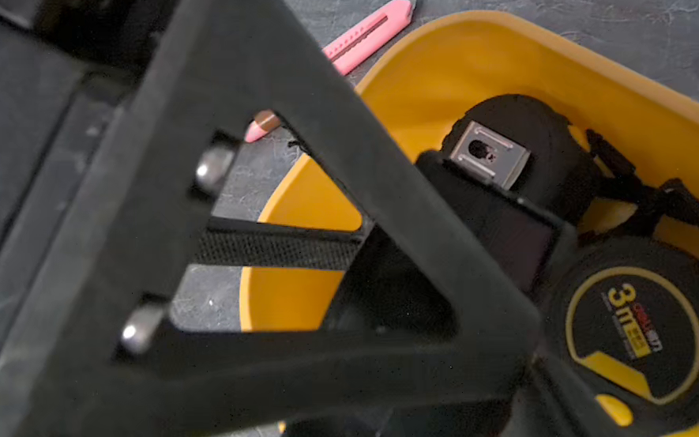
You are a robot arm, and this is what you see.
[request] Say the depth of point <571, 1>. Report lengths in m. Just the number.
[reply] 0.264
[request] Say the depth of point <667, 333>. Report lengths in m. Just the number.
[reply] 0.181
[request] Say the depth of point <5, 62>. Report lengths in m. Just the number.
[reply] 0.068
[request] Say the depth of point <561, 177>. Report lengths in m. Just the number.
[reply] 0.215
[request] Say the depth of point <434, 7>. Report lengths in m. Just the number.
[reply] 0.320
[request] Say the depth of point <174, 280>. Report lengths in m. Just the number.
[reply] 0.069
